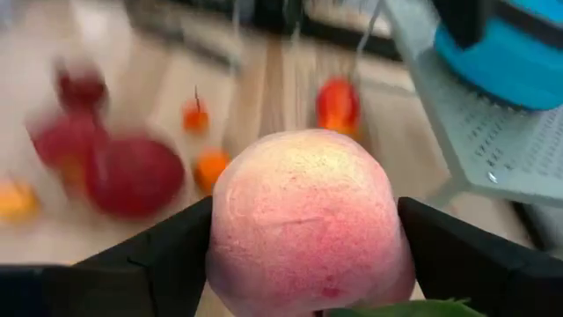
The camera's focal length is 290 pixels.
(1) If a laser dot intended for the red speckled fruit near 134,166 fell on the peach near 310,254, would the dot be off to the right or left of where it should be?
Solution: Right
(2) If this photo were printed on thin paper and held up to a light, would the peach look to the left or right of the red speckled fruit near 134,166 when seen from the back?
Solution: Left
(3) Would the red speckled fruit near 134,166 need a longer hook than the peach to pull it in to the camera?
Solution: Yes
(4) Would the peach have a smaller row number than the red speckled fruit near 134,166 in an image array where row 0 is the top?
Solution: No
(5) Does the red speckled fruit near 134,166 fail to be farther from the lens than the peach?
Solution: No
